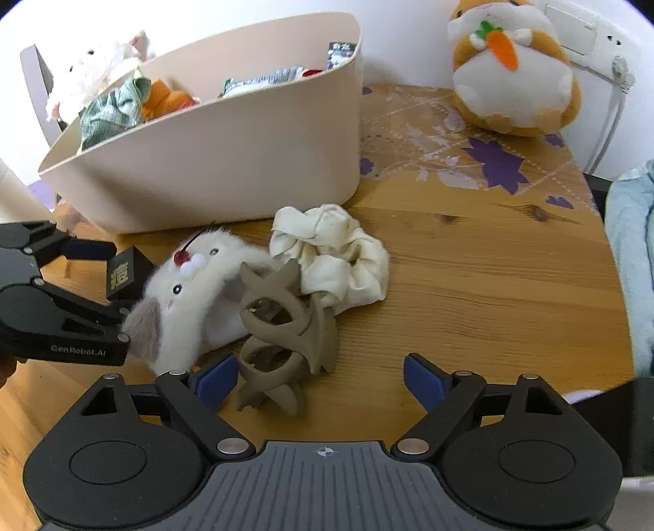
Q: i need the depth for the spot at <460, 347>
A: From where the picture was taken, the spot at <460, 347> is about 16 centimetres away.
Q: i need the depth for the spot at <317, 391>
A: The estimated depth of the spot at <317, 391> from the camera is 17 centimetres.
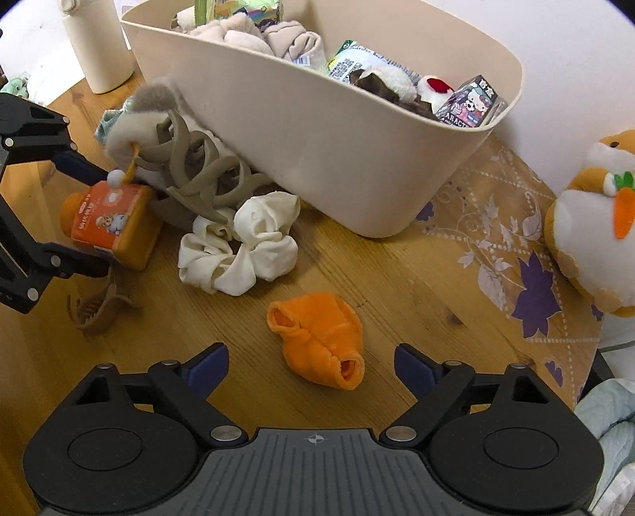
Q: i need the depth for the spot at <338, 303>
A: From where the picture was taken, the spot at <338, 303> is about 17 centimetres away.
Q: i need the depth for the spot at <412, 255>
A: The estimated depth of the spot at <412, 255> from the camera is 20 centimetres.
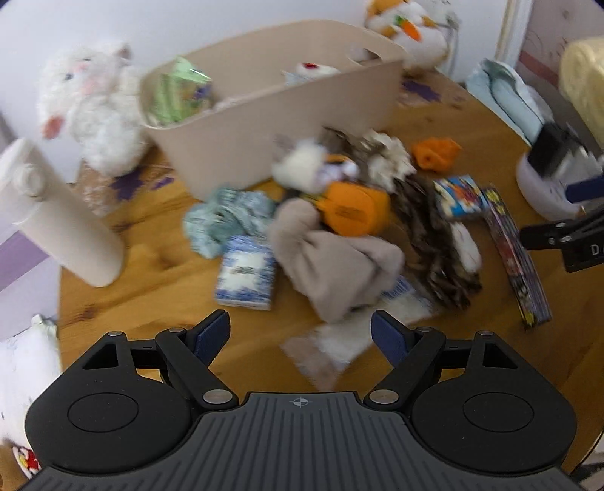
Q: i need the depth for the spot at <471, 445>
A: From where the picture was taken, the spot at <471, 445> is about 4 centimetres away.
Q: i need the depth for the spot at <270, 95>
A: The estimated depth of the spot at <270, 95> from the camera is 20 centimetres.
